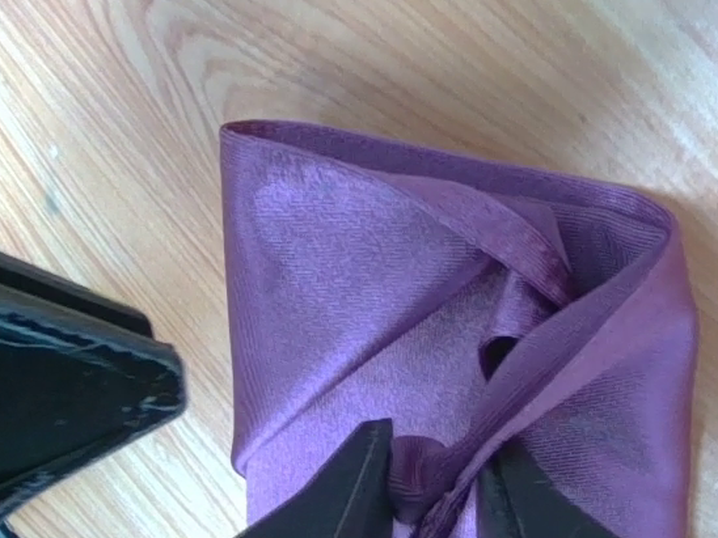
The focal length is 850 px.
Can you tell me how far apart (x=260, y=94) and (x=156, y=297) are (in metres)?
0.06

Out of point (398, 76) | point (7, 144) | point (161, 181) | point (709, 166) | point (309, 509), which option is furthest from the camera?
point (7, 144)

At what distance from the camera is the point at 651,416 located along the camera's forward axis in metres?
0.14

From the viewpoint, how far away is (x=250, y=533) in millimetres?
95

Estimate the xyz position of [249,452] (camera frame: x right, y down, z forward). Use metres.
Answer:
(-0.023, 0.039, 0.179)

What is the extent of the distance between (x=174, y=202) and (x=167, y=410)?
72 millimetres

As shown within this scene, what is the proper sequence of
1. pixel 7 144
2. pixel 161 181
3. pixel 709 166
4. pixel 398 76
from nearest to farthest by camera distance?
pixel 709 166, pixel 398 76, pixel 161 181, pixel 7 144

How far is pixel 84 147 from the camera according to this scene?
21.2 cm

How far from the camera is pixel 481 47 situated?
6.10 inches

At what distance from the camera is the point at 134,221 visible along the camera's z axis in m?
0.21

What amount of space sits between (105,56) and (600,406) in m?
0.14

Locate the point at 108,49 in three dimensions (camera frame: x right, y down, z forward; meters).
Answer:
(-0.056, -0.049, 0.200)

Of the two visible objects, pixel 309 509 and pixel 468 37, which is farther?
pixel 468 37

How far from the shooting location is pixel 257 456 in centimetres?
18.0

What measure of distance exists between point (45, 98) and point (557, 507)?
167mm

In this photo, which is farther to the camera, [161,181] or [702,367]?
[161,181]

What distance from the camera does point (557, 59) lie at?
14.8 centimetres

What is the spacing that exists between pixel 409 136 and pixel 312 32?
1.13 inches

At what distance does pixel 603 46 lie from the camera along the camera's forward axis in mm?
144

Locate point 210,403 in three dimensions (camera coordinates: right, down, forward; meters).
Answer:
(-0.037, 0.034, 0.213)

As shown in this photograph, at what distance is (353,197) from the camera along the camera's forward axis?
0.15 metres
